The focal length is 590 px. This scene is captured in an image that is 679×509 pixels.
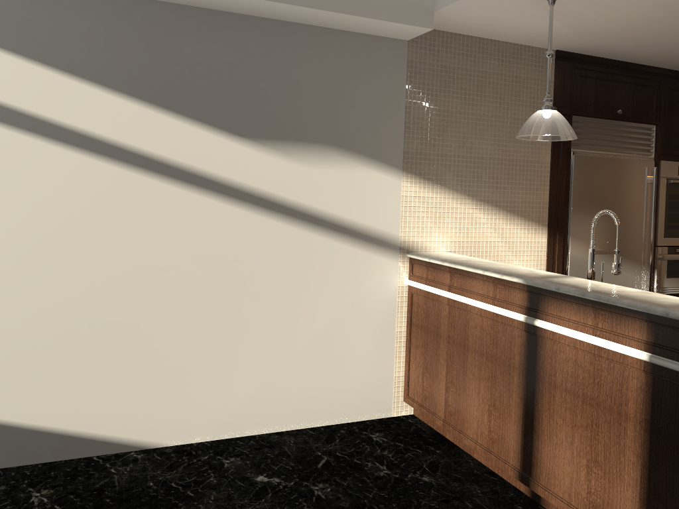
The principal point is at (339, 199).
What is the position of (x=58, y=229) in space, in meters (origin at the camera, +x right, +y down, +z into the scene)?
(-1.47, 0.16, 3.05)

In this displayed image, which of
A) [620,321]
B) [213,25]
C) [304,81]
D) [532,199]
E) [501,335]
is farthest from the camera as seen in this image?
[532,199]

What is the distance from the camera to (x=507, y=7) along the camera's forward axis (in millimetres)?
3419

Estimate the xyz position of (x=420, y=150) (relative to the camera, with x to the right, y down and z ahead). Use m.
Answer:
(0.54, -0.32, 3.91)

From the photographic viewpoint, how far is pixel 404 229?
3.87m

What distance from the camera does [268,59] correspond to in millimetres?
3478

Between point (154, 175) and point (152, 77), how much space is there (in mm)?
536

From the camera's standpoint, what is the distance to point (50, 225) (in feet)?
9.98

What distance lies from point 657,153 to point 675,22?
5.01 ft

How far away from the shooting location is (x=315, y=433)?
11.7ft

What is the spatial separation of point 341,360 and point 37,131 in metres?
2.20

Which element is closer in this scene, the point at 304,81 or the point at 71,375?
the point at 71,375

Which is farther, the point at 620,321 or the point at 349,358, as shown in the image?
the point at 349,358

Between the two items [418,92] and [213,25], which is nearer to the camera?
[213,25]

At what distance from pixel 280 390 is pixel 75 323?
1.24 m

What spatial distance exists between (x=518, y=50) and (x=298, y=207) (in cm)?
200

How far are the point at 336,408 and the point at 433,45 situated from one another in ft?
8.07

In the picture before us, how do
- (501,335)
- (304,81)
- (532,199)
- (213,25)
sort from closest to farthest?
1. (501,335)
2. (213,25)
3. (304,81)
4. (532,199)

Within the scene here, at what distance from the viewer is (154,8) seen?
3.21 meters

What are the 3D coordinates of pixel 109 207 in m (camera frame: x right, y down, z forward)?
(-1.24, 0.05, 3.15)

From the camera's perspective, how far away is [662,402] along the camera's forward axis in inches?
86.0

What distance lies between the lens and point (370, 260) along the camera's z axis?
3.78 m

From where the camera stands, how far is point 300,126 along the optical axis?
11.7 ft
